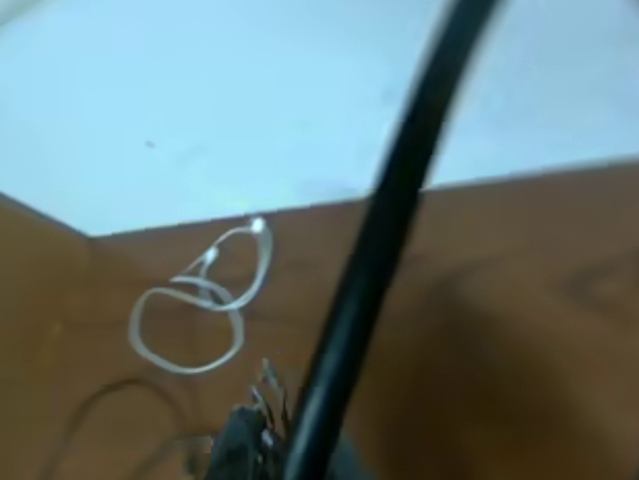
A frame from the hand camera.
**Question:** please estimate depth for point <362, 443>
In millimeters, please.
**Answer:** 576 millimeters

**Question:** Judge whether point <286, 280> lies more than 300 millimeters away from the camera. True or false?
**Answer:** True

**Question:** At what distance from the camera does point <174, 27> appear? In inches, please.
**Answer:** 19.0 inches

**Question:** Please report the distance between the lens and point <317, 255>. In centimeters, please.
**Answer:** 69.5 centimeters

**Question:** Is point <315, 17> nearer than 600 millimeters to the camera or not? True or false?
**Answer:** True

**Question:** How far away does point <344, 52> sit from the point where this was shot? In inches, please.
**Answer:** 18.6 inches

